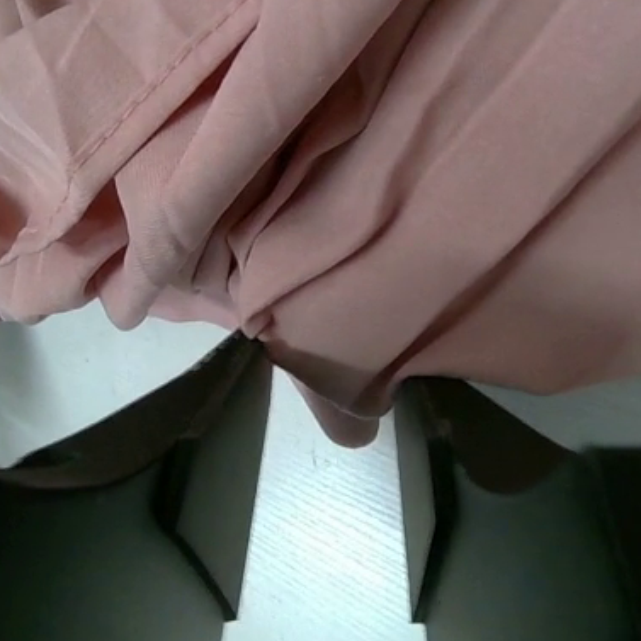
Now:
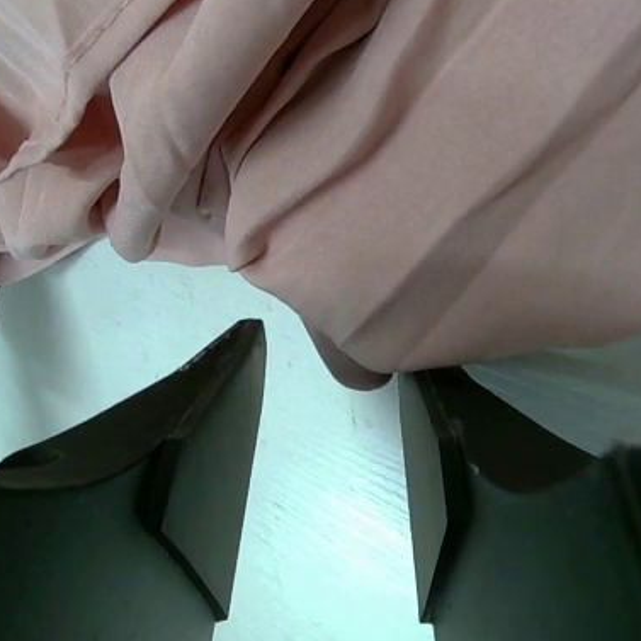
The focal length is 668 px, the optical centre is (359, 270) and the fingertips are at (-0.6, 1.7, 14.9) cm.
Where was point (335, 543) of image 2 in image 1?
[298, 570]
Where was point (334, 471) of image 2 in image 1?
[296, 505]
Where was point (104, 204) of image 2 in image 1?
[99, 275]
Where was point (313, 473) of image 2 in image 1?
[276, 506]
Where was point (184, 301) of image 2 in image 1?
[152, 344]
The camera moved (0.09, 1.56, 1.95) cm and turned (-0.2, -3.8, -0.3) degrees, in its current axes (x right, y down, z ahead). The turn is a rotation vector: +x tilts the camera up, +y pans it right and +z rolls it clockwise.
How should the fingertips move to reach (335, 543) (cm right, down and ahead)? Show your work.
Match in image 1: (298, 570)
Lens distortion: small
Without the rotation = (298, 570) rotated by (0.2, 3.8, 0.3) degrees = (341, 566)
Disparity in y = 566 - 543 = 23 px
Pixels from centre = 566 - 270 = 296 px
Depth = (focal length * move down - pixels from centre * move ahead) / disparity = (668 * 1.56 - 296 * 1.95) / 23 = (1042.08 - 577.2) / 23 = 464.88 / 23 = 20.2 cm
Right of the camera = (x - centre x) * depth / focal length = (335 - 359) * 20.2 / 668 = -0.7 cm
Down from the camera = (y - centre y) * depth / focal length = (543 - 270) * 20.2 / 668 = 8.3 cm
From the fingertips = (right, down, depth) - fingertips = (-0.7, 8.3, 20.2) - (-0.6, 1.7, 14.9) = (-0.1, 6.6, 5.3) cm
Between the fingers? no
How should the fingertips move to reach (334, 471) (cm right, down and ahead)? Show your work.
Match in image 1: (296, 505)
Lens distortion: small
Without the rotation = (296, 505) rotated by (0.2, 3.8, 0.3) degrees = (339, 501)
Disparity in y = 501 - 471 = 30 px
Pixels from centre = 501 - 270 = 231 px
Depth = (focal length * move down - pixels from centre * move ahead) / disparity = (668 * 1.56 - 231 * 1.95) / 30 = (1042.08 - 450.45) / 30 = 591.63 / 30 = 19.7 cm
Right of the camera = (x - centre x) * depth / focal length = (334 - 359) * 19.7 / 668 = -0.7 cm
Down from the camera = (y - centre y) * depth / focal length = (471 - 270) * 19.7 / 668 = 5.9 cm
From the fingertips = (right, down, depth) - fingertips = (-0.7, 5.9, 19.7) - (-0.6, 1.7, 14.9) = (-0.1, 4.2, 4.8) cm
Between the fingers? no
